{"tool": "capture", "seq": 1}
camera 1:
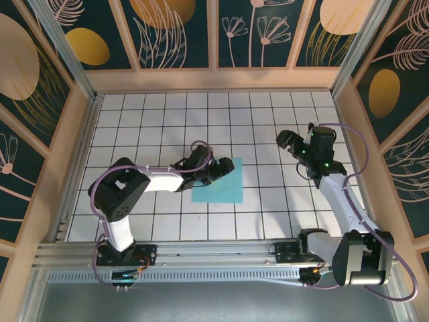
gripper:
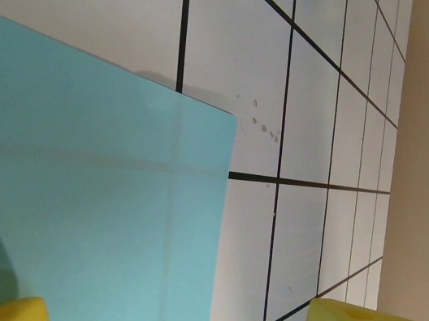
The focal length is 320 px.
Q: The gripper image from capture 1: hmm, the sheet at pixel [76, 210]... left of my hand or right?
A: left
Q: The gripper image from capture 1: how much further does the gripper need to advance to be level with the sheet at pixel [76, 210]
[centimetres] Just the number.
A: 2.2
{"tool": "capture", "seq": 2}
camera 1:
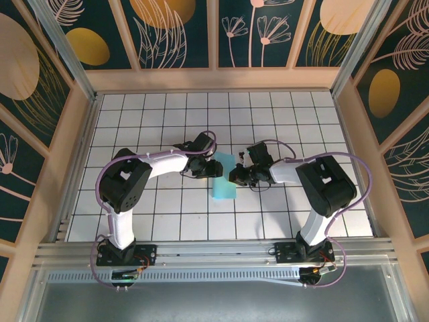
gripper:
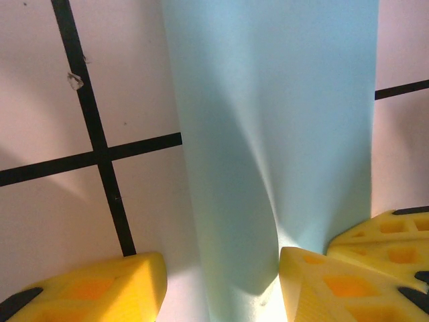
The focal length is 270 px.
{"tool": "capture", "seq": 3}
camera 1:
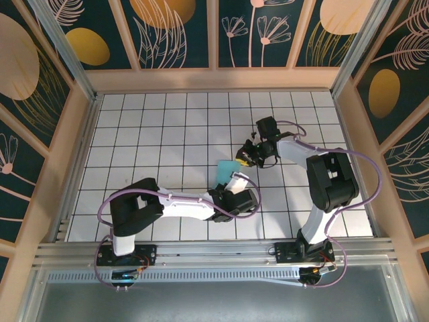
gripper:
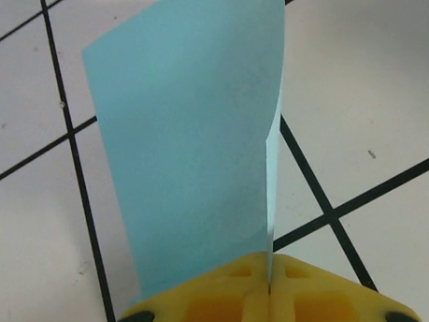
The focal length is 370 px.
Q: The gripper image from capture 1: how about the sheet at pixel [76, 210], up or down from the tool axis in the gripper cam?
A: up
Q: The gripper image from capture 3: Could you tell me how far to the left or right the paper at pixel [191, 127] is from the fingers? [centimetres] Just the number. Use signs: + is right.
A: -3.2
